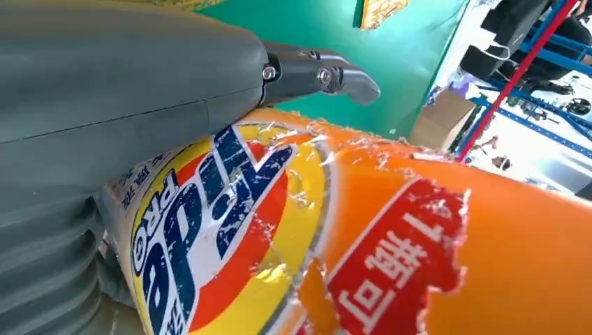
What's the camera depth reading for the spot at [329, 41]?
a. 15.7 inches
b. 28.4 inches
a
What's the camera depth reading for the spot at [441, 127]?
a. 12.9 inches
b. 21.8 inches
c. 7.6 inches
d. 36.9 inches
d
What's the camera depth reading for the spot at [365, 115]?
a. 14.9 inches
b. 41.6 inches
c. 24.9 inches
c
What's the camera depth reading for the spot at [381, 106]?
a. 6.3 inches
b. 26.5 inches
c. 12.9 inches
b
